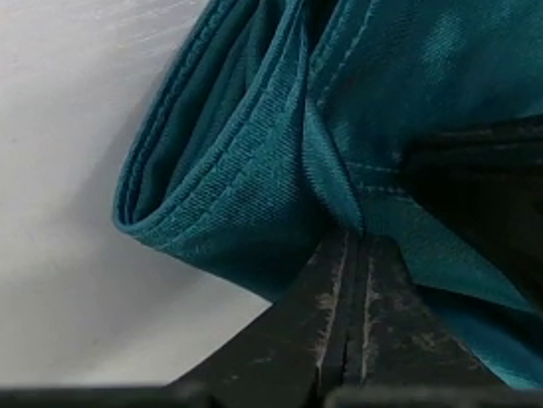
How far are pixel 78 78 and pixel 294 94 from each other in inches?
1.54

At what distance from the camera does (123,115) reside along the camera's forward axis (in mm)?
150

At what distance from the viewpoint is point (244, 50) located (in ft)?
0.483

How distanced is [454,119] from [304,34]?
42mm

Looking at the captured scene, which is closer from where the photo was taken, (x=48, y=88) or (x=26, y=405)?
(x=26, y=405)

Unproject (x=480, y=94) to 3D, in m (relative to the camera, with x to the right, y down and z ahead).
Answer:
(0.045, -0.024, 0.162)

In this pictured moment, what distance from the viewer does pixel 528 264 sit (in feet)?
0.484

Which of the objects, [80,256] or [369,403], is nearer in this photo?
[369,403]

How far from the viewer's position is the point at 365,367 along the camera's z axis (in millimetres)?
83

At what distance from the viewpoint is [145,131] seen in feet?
0.488

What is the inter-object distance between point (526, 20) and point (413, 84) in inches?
1.23

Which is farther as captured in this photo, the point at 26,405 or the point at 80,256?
the point at 80,256

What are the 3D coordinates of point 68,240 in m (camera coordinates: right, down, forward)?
(-0.037, 0.007, 0.153)

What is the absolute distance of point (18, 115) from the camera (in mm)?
143

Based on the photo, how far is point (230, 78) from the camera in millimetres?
147

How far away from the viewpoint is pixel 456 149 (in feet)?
0.501

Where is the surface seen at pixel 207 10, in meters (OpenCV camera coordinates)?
(-0.012, -0.037, 0.148)

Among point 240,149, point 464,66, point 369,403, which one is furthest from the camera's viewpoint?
point 464,66

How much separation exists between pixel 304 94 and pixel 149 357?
0.065 metres

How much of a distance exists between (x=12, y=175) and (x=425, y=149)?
0.078 meters

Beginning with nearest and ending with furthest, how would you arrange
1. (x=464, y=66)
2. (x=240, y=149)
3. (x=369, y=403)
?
1. (x=369, y=403)
2. (x=240, y=149)
3. (x=464, y=66)

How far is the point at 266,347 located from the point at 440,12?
87 millimetres

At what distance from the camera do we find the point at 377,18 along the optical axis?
0.143m
